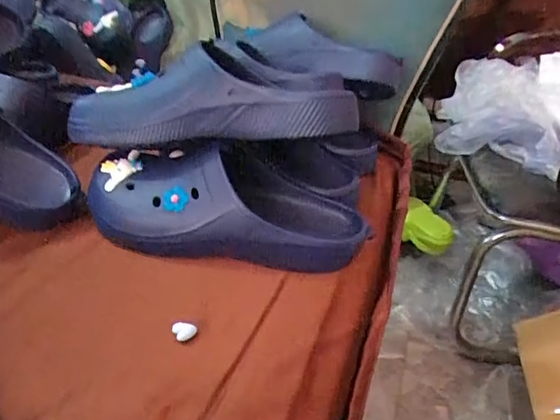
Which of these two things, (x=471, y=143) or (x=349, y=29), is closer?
(x=349, y=29)

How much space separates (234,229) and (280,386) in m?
0.155

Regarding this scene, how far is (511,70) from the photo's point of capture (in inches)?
45.67

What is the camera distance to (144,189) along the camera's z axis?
0.514 m

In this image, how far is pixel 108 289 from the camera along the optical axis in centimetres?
46.7

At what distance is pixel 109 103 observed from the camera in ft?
1.666

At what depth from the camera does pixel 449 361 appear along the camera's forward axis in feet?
3.969

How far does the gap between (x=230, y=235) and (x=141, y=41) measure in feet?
2.751

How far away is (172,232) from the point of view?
0.492 metres

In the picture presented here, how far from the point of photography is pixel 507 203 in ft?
3.208

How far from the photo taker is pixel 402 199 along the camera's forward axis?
2.175ft

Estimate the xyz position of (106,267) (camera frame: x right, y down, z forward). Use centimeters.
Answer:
(-16.6, 5.5, 48.5)

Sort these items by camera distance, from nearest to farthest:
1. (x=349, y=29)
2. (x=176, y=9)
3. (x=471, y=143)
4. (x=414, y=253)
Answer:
(x=349, y=29), (x=471, y=143), (x=176, y=9), (x=414, y=253)

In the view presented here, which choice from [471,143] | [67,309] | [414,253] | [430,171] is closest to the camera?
[67,309]

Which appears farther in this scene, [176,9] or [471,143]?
[176,9]

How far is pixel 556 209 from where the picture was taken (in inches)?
38.57

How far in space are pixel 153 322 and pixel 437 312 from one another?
0.977 metres

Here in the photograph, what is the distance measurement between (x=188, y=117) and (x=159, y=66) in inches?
31.75

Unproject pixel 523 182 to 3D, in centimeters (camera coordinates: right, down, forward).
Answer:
(48.6, -5.4, 100.7)

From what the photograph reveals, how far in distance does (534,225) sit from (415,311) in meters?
0.389

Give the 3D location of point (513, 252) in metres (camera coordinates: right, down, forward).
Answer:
(0.671, 0.123, 1.447)

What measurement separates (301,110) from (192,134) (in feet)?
0.356

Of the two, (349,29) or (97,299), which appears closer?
(97,299)
